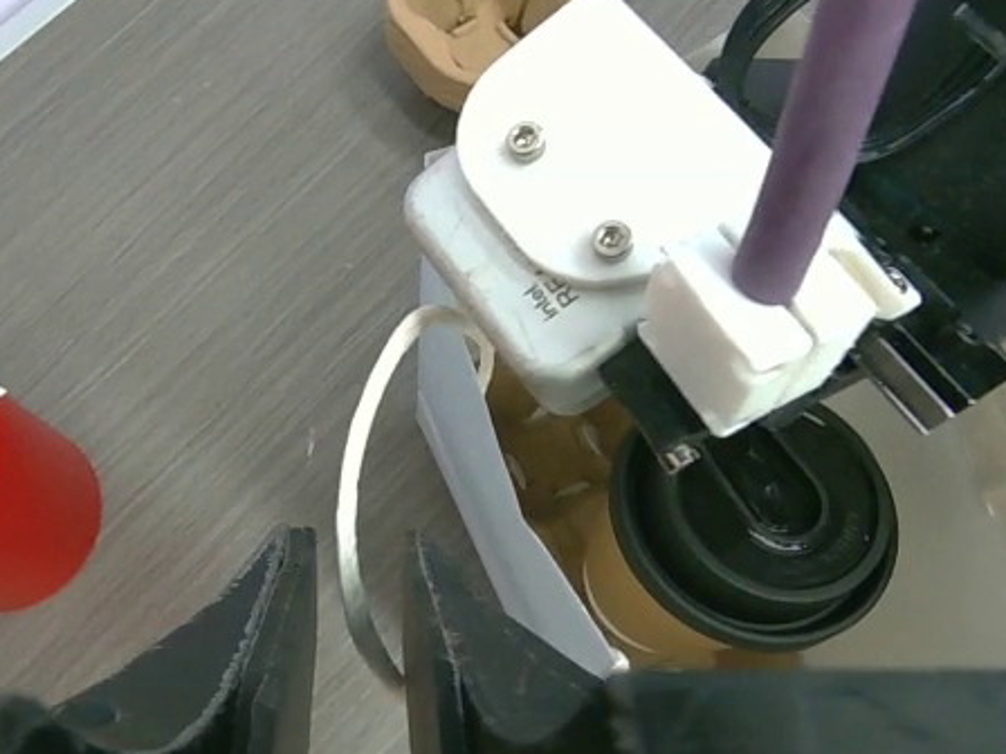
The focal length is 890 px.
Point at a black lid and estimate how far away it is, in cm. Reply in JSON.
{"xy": [764, 546], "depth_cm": 25.9}
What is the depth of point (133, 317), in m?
0.514
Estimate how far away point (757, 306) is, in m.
0.094
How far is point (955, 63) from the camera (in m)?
0.147
